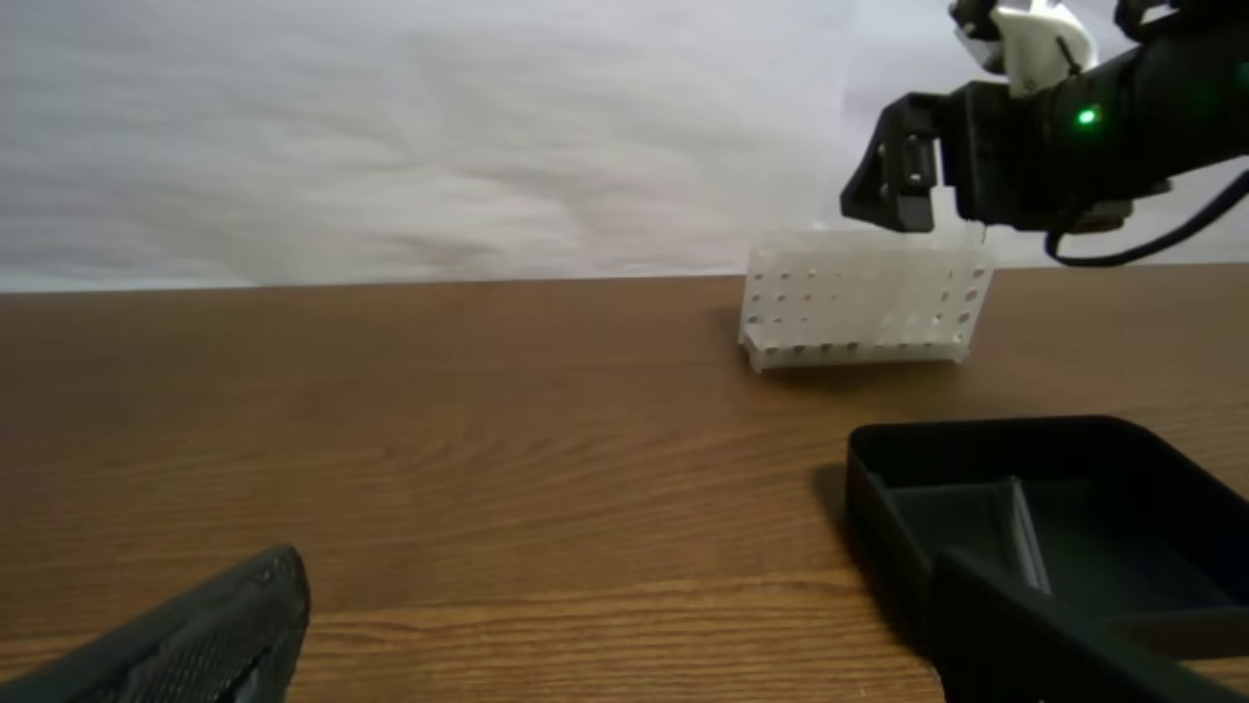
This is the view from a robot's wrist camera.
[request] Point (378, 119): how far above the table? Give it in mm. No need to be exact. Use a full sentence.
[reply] Relative to the table, the height of point (378, 119) is 155 millimetres.
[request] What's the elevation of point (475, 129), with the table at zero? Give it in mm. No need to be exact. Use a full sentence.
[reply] Relative to the table, the height of point (475, 129) is 147 millimetres.
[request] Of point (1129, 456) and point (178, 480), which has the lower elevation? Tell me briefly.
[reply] Of point (1129, 456) and point (178, 480), point (178, 480) is lower.
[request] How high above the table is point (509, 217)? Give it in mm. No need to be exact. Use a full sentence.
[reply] Relative to the table, the height of point (509, 217) is 66 millimetres.
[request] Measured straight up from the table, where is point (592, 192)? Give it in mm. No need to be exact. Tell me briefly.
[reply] Measured up from the table, point (592, 192) is at 88 millimetres.
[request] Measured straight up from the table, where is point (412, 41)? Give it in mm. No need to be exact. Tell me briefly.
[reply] Point (412, 41) is 218 millimetres above the table.
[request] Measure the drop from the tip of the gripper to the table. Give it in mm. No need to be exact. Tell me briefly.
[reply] The tool tip's height over the table is 176 millimetres.
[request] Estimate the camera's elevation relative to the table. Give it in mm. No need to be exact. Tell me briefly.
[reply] The lens's height over the table is 255 millimetres.
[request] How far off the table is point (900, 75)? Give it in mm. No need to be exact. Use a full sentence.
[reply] Relative to the table, the height of point (900, 75) is 195 millimetres.
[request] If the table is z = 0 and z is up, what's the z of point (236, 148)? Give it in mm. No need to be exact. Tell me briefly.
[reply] Measured up from the table, point (236, 148) is at 131 millimetres.
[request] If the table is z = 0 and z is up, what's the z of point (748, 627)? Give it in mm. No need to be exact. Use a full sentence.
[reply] Relative to the table, the height of point (748, 627) is 0 millimetres.
